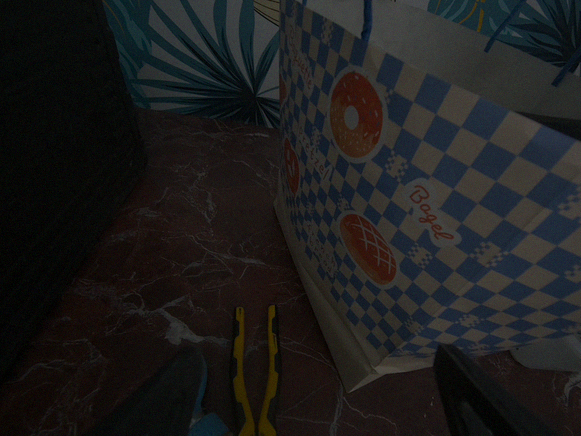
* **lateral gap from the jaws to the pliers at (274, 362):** Left by 0.04 m.
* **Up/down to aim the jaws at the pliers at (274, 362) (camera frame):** Down.
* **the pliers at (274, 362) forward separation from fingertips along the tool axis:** 0.10 m.
